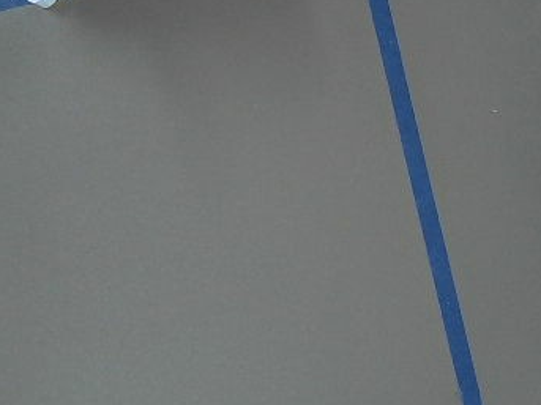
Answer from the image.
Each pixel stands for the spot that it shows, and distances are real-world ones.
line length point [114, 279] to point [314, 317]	10.6cm
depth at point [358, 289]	38.0cm
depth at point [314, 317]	38.4cm
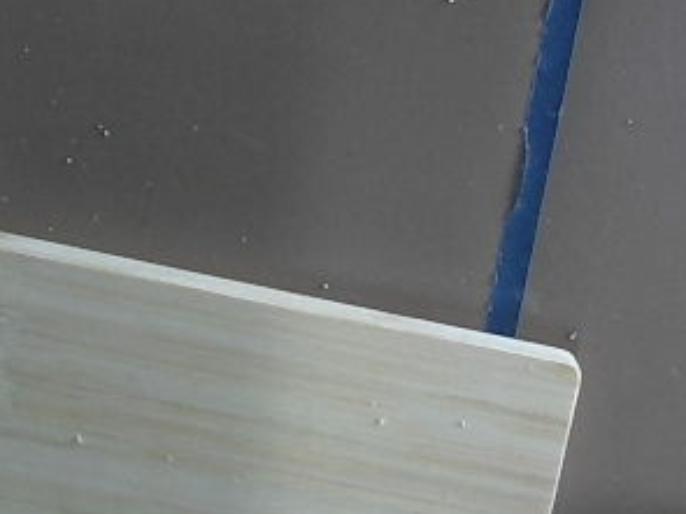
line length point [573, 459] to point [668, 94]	11.8cm
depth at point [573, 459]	34.0cm
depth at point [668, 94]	31.5cm
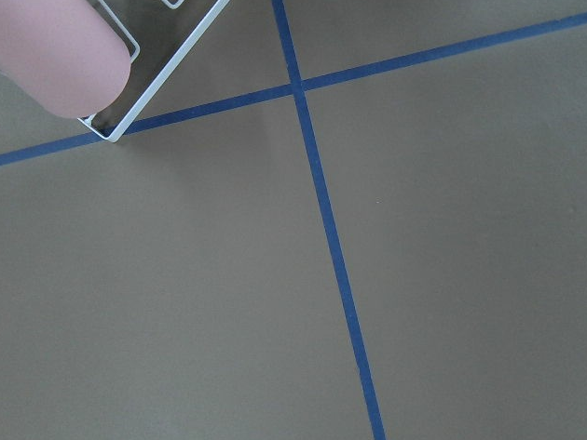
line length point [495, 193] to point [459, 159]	4.2cm
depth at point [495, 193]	37.4cm
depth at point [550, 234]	37.2cm
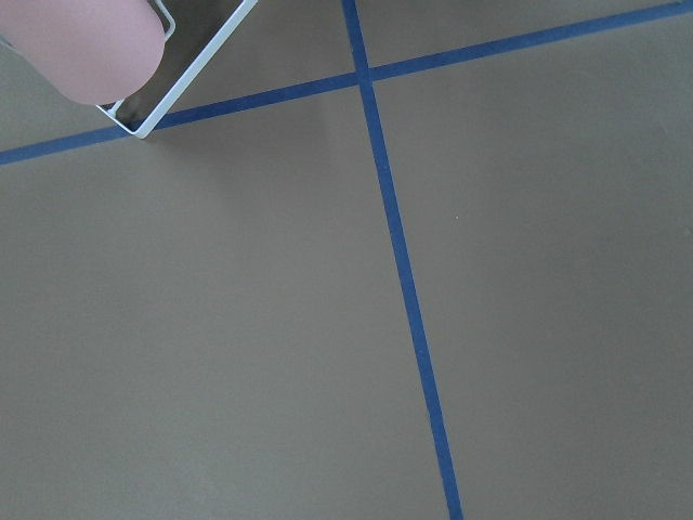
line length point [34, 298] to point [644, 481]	47.1cm
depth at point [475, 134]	36.7cm
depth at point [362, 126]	36.9cm
